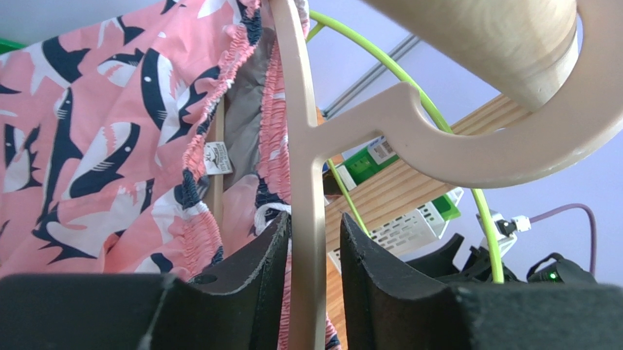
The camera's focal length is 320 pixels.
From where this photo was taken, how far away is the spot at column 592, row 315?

3.1 centimetres

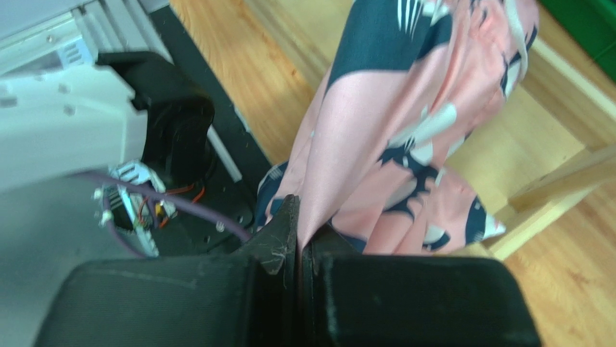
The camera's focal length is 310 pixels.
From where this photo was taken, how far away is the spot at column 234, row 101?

39.7 centimetres

